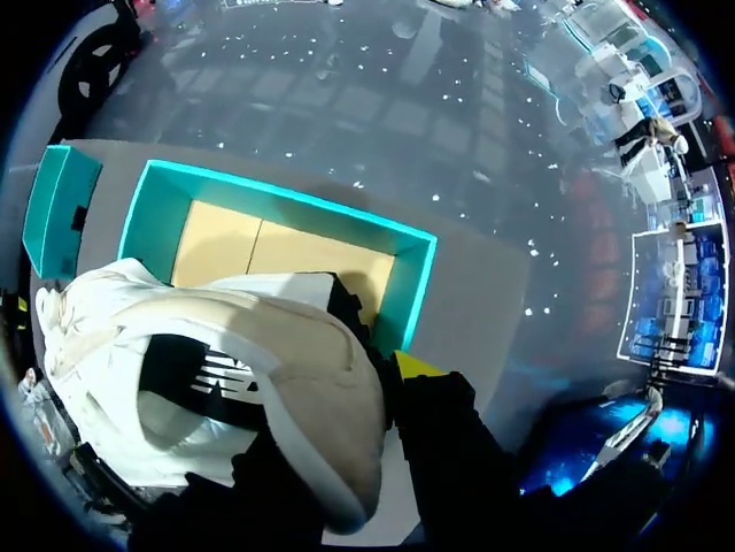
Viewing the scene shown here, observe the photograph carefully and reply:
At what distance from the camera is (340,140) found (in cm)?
37.5

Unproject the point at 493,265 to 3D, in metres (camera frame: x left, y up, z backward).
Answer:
(-0.223, 0.000, -0.413)

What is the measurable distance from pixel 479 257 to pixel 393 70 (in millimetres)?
427

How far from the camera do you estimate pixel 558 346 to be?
445 millimetres

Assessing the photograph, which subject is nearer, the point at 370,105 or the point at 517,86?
the point at 370,105

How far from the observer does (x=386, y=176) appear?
38.6cm

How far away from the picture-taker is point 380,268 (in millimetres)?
368

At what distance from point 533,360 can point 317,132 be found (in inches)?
25.07

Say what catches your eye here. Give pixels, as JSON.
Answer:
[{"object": "white-and-beige shoe", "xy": [263, 381]}]

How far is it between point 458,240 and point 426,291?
0.345 feet

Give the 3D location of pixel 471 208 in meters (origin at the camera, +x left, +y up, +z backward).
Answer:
(-0.179, 0.102, -0.410)

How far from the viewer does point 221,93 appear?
1.106 ft

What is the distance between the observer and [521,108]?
45.8cm

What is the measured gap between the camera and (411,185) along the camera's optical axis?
1.287 feet

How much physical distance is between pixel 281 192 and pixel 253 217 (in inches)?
5.97

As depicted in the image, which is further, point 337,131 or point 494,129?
point 494,129

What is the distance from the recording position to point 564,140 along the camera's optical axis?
1.596 feet

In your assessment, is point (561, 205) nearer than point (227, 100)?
No
